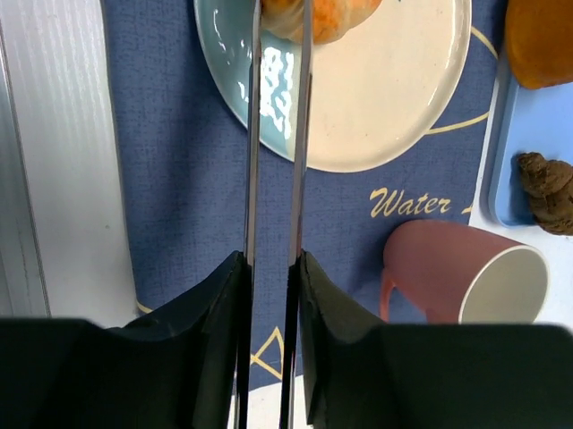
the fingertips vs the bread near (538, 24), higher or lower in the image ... lower
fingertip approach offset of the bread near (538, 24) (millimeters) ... 189
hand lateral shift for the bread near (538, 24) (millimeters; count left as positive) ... -188
